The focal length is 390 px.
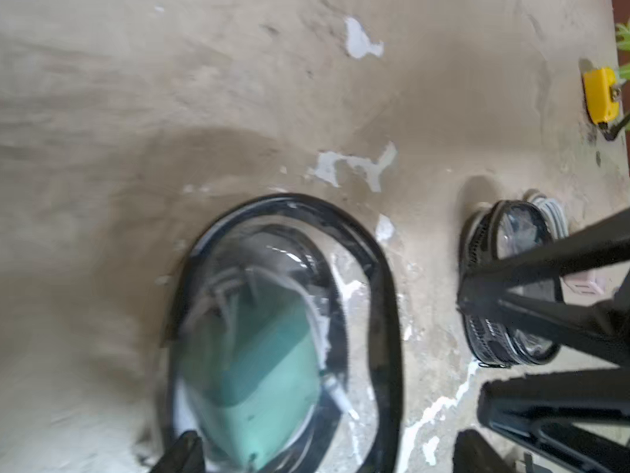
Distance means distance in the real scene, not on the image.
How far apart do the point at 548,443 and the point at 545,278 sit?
0.048m

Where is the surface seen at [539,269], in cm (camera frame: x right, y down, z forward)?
(7.4, 1.0, 12.8)

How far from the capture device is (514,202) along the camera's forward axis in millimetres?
260

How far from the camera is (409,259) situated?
233 mm

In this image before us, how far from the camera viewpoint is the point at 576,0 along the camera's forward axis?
45.3 centimetres

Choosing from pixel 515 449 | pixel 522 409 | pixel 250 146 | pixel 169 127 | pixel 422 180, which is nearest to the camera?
pixel 522 409

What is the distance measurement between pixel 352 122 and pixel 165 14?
3.89 inches

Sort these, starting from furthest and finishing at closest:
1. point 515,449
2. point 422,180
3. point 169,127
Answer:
point 515,449
point 422,180
point 169,127

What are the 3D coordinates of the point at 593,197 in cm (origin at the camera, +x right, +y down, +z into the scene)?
(32.5, -4.3, 44.8)

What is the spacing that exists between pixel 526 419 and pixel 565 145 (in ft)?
1.273

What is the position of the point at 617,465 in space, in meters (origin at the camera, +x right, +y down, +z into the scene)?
(0.081, 0.057, 0.103)

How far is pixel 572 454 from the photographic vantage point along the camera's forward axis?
0.103 meters

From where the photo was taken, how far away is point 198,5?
0.160 meters

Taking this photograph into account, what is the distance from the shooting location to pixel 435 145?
25.6 cm

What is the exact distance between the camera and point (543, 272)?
12.8 centimetres

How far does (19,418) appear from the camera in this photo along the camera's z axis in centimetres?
11.9

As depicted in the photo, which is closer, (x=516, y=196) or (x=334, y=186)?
(x=334, y=186)

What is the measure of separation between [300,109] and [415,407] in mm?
169

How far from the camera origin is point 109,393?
0.439 ft

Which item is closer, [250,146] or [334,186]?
[250,146]

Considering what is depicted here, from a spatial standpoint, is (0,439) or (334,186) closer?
(0,439)

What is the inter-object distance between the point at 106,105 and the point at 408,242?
16.5 cm

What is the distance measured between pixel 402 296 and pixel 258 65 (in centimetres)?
13.9
